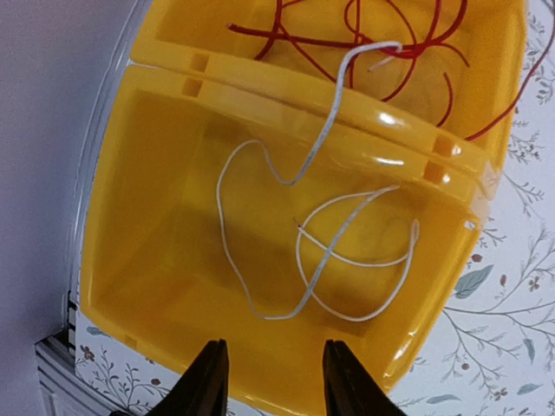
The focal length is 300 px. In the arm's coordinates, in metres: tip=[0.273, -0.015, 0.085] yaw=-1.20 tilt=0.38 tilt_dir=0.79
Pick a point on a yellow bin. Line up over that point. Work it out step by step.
Yellow bin: pixel (160, 286)
Spot straight below the gripper: (298, 276)
Error right in the picture ≈ -0.079 m
Error up in the picture ≈ -0.004 m
Picture right, in the arm's axes = (cos(yaw), sin(yaw)) = (cos(-1.20), sin(-1.20)) = (0.362, -0.932)
Picture up, in the arm's axes = (-sin(yaw), cos(yaw)) = (0.932, 0.362)
Move = error right × picture right + error up × picture up = -0.079 × (0.362, -0.932) + (-0.004) × (0.932, 0.362) = (-0.032, 0.072) m
New position = tip + move = (0.273, -0.015) + (-0.032, 0.072) = (0.241, 0.057) m
Distance to move = √((-0.032)² + 0.072²) = 0.079 m
Lined up already (within 0.02 m)? 0.079 ≥ 0.02, so no
